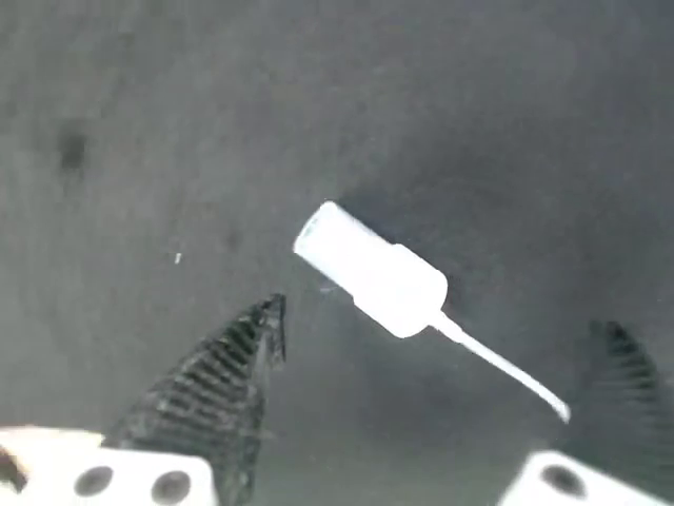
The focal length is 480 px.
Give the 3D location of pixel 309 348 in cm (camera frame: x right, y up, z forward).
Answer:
(-0.7, -3.4, 16.2)

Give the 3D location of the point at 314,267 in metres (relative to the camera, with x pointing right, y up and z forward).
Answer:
(-0.005, -0.006, 0.149)

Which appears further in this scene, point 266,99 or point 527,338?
point 527,338

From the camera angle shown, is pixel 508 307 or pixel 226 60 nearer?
pixel 226 60

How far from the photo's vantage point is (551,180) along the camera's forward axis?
138 millimetres

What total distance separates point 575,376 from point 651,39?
10.7cm

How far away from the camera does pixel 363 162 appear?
136 millimetres

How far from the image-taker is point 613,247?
146mm

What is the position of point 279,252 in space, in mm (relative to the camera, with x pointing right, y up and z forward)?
(-16, -1, 148)

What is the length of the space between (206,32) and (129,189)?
0.163ft

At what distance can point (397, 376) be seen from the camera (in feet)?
0.545

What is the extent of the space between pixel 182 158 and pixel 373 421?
0.112m

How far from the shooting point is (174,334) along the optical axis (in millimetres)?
160

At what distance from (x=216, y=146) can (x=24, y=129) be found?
0.174ft

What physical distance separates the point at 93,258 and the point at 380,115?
0.098 m

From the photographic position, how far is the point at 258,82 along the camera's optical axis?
5.03 inches

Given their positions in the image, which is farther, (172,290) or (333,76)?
(172,290)

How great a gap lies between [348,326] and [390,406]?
1.45 inches

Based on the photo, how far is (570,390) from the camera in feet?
0.550

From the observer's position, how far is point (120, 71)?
12.7 cm

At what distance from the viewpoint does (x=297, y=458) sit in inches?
7.16
